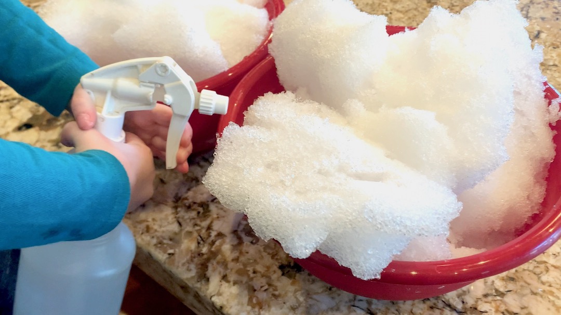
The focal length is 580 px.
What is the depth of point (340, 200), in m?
0.35
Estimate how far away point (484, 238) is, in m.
0.43
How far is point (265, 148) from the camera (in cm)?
38.9
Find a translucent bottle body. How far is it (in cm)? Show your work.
Position in the image: (76, 276)
Edges: (15, 296), (133, 257)
Size in the image = √((133 - 15)² + (296 - 257)²) = 124 px
Actual size ≈ 9.8 cm
Distance from the camera = focal length · actual size / size in the image = 580 · 9.8 / 124 = 45.8 cm
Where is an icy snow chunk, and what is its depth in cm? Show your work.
Position in the image: (322, 186)
Edges: (219, 141), (446, 233)
Size in the image = √((446 - 219)² + (233 - 141)²) = 245 px
Actual size ≈ 15.6 cm
Distance from the camera = focal length · actual size / size in the image = 580 · 15.6 / 245 = 36.9 cm
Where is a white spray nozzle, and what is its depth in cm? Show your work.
Position in the image: (145, 96)
Edges: (81, 84), (227, 107)
Size in the image = √((227 - 81)² + (107 - 84)²) = 148 px
Actual size ≈ 10.3 cm
Distance from the camera = focal length · actual size / size in the image = 580 · 10.3 / 148 = 40.4 cm
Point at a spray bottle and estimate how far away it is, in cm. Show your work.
Position in the image: (112, 250)
Edges: (56, 313), (169, 58)
Size in the image = √((169 - 56)² + (313 - 58)²) = 279 px
Actual size ≈ 21.1 cm
Distance from the camera = focal length · actual size / size in the image = 580 · 21.1 / 279 = 43.9 cm
